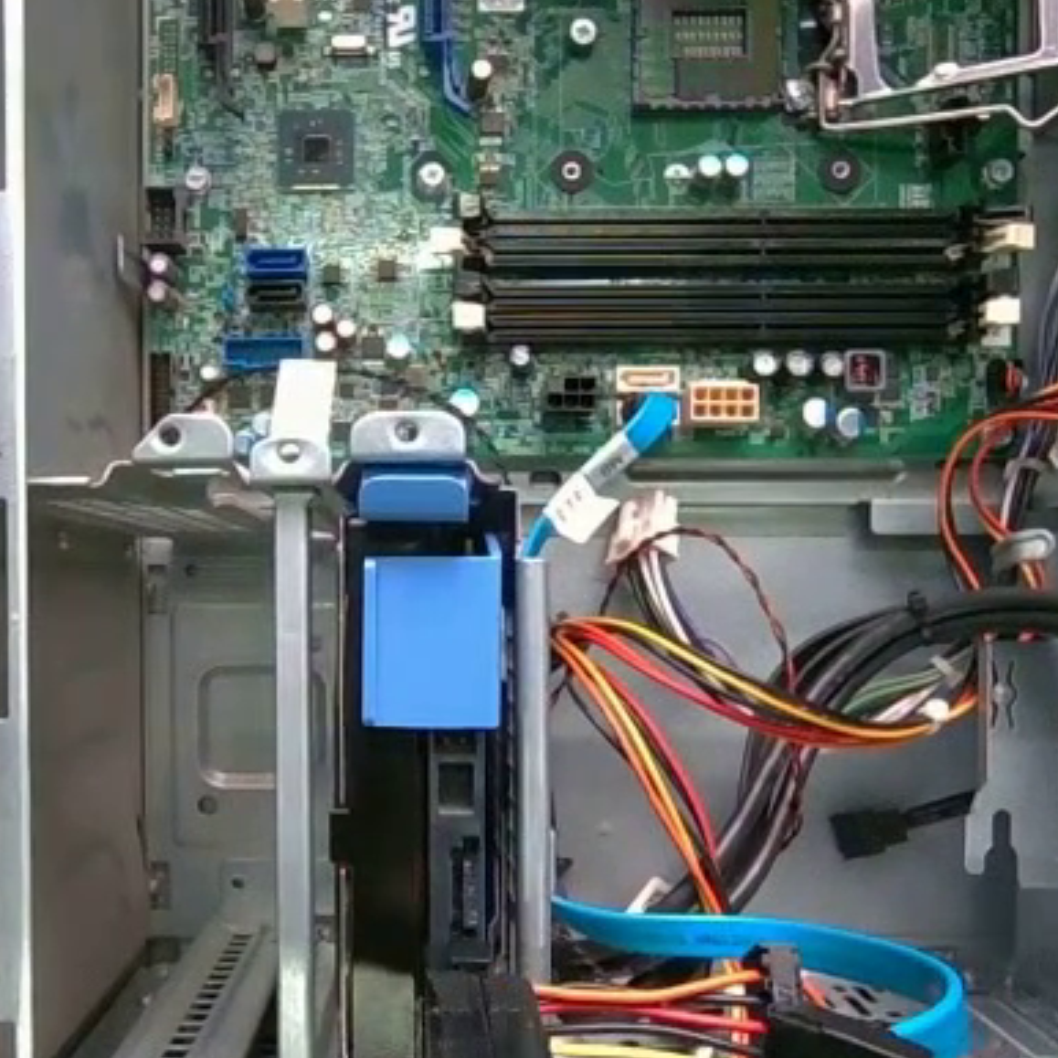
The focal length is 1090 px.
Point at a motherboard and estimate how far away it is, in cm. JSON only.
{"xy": [711, 102], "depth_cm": 29.6}
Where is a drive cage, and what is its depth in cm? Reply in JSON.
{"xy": [297, 788], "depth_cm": 16.8}
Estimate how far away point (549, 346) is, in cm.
29.8
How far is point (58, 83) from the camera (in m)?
0.243
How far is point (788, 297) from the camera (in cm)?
29.3
